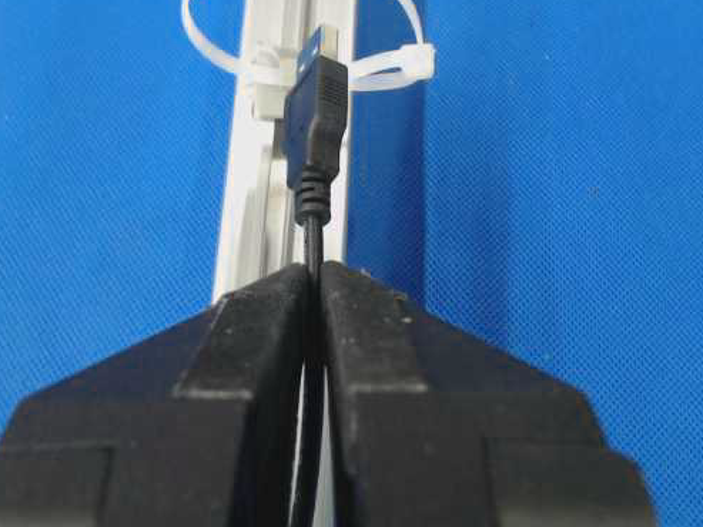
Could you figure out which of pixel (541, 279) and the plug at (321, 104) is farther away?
Pixel (541, 279) is further away.
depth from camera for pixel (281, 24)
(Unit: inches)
That's 9.2 in.
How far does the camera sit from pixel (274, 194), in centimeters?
Around 21.8 cm.
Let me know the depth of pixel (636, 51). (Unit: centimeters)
Its depth is about 27.8 cm.
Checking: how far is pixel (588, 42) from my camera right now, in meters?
Somewhere near 0.279 m.
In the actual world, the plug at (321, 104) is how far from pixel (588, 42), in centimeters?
~14.0 cm
